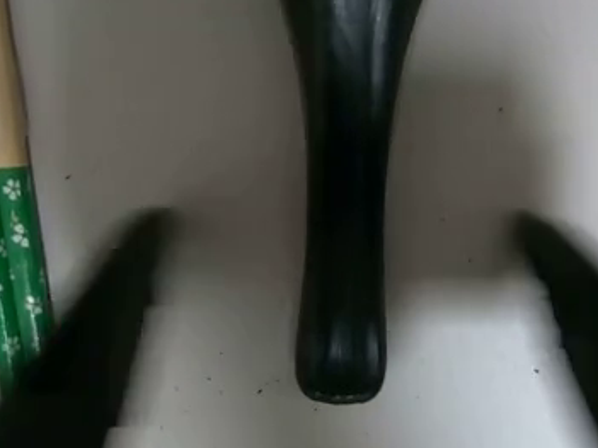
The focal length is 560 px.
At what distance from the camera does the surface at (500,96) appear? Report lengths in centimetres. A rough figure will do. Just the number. 13
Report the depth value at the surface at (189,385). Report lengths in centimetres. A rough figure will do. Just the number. 15
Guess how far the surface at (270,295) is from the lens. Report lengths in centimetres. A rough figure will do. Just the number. 14
